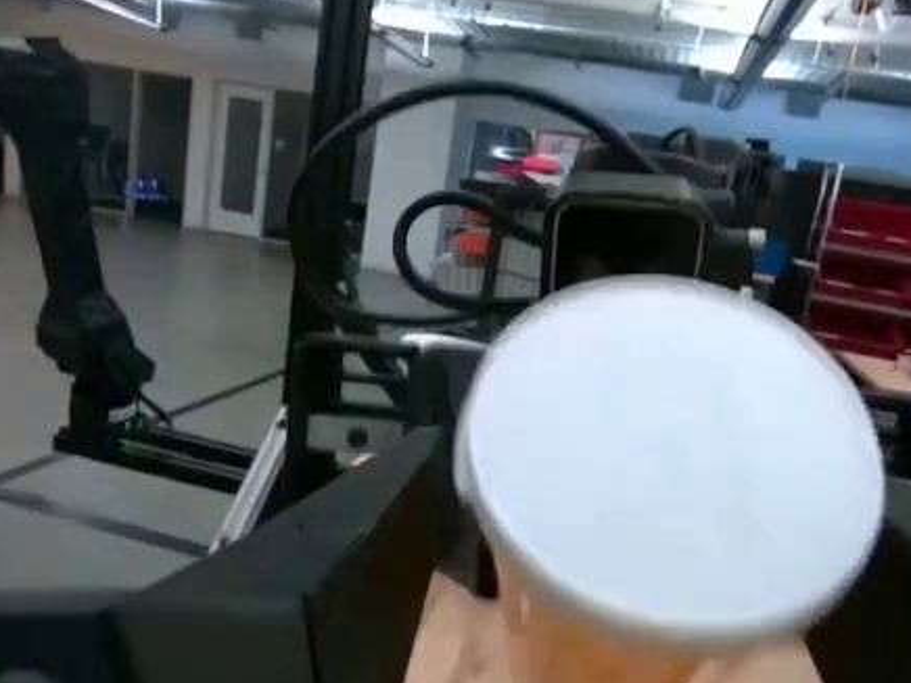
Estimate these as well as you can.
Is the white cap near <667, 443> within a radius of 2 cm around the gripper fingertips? no
